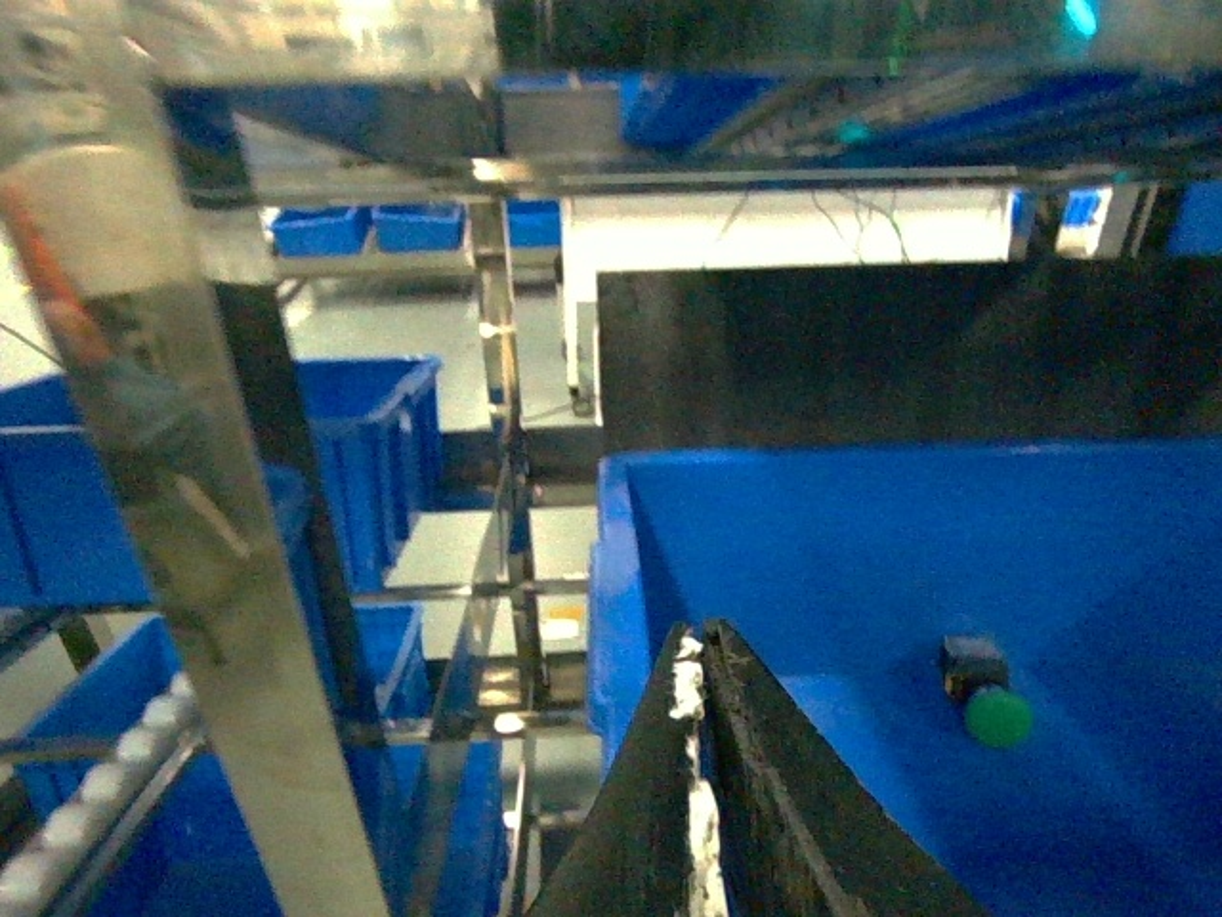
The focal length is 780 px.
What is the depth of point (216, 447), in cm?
17.5
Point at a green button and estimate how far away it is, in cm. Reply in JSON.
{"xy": [999, 717], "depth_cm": 45.3}
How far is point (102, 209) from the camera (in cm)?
14.8
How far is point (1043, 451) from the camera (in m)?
0.477
